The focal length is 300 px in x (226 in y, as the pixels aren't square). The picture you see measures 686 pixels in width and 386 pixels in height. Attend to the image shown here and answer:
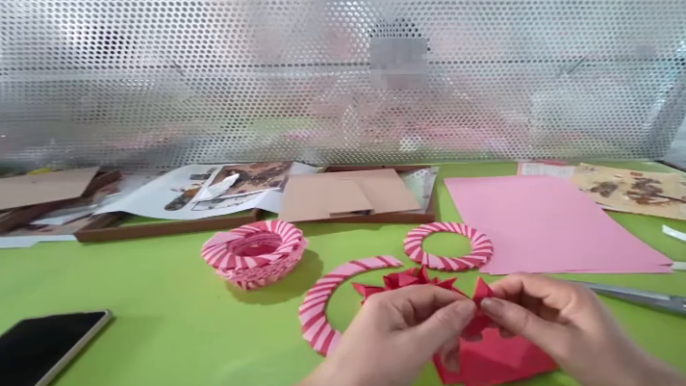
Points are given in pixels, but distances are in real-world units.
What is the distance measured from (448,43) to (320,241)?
969 mm

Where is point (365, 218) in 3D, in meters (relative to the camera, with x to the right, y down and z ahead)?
(0.034, 0.046, 0.432)

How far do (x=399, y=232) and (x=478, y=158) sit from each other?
372mm

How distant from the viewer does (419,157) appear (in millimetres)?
696

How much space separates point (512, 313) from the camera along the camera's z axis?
0.615ft

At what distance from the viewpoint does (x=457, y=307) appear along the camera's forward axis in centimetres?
19.5

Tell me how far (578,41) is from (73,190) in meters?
1.373

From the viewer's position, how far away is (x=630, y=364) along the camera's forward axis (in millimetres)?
152

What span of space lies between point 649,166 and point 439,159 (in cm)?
43.7

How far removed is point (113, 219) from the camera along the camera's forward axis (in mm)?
520

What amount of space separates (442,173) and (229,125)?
0.682 metres

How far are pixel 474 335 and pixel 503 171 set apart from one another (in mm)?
467

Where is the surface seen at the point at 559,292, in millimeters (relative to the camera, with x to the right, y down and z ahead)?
(141, 88, 186)

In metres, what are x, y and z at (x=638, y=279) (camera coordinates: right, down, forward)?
(0.310, 0.125, 0.281)

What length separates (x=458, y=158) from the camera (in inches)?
26.45

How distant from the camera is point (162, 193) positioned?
60.0 cm

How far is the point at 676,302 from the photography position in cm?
24.2

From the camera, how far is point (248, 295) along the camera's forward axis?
13.93 inches
